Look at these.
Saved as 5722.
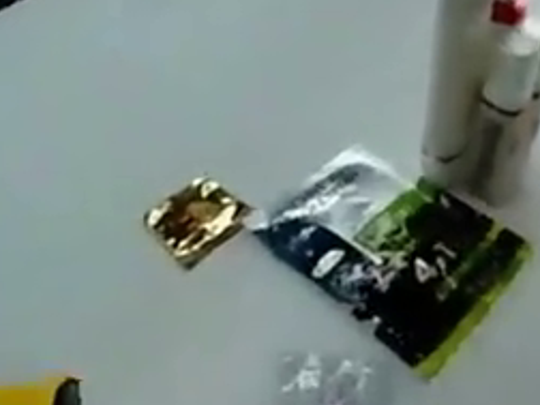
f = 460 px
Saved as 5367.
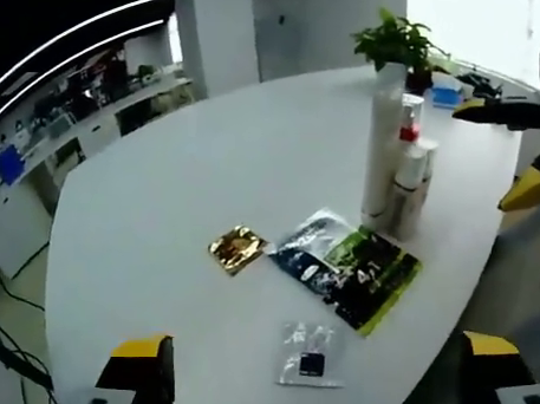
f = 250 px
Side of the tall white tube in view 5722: right.
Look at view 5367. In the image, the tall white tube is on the right.
